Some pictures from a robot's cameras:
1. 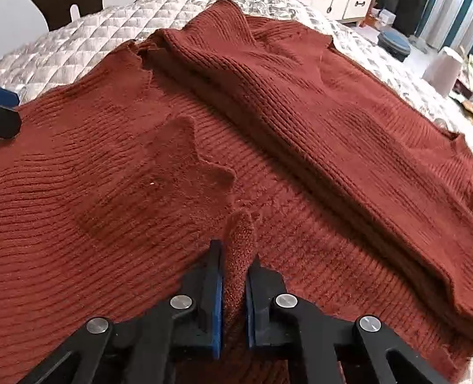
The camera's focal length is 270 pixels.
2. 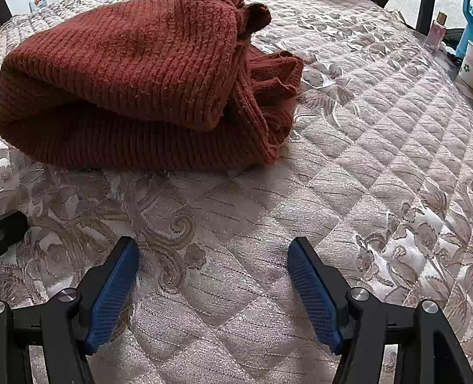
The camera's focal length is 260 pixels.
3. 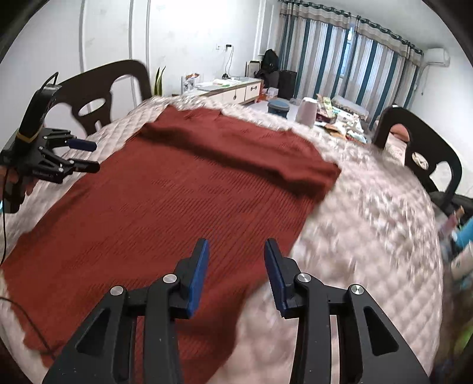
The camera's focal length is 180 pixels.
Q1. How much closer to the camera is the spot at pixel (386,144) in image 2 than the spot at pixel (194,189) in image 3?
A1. 0.064 m.

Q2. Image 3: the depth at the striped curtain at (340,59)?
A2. 2.453 m.

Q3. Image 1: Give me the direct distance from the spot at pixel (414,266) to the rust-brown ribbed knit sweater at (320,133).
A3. 0.092 m.

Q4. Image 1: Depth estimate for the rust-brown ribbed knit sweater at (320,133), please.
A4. 0.149 m.

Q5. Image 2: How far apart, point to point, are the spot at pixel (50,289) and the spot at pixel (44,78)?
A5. 0.104 m.

